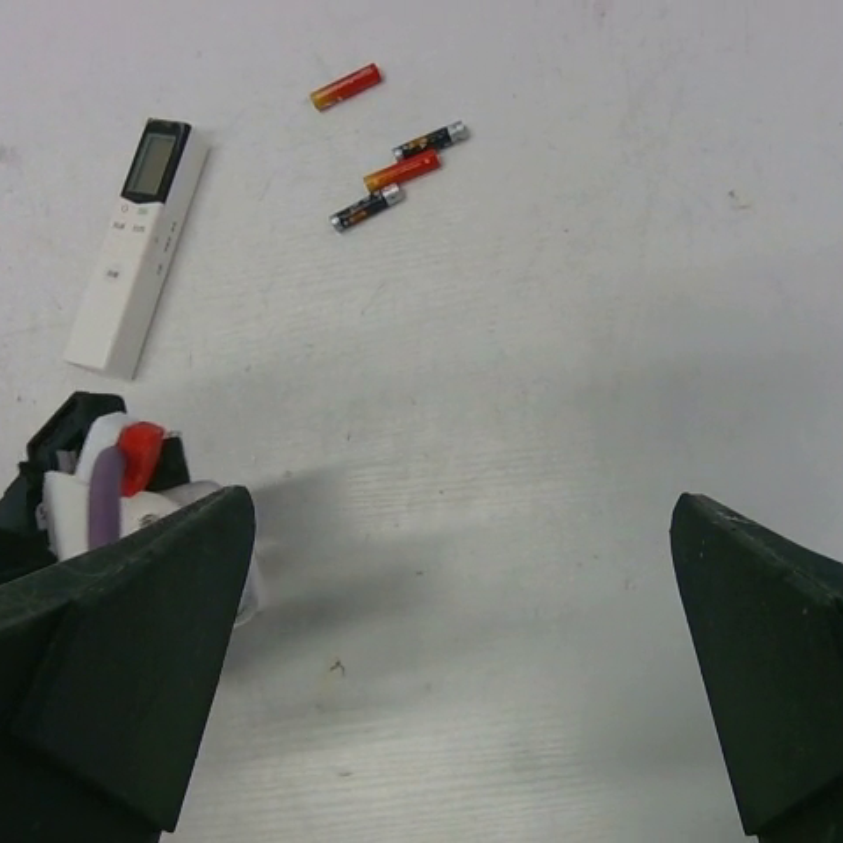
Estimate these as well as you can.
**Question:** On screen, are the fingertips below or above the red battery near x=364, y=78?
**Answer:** Below.

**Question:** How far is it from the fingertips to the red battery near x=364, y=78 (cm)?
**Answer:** 33.5 cm.

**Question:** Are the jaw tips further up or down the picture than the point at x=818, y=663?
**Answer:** Up.

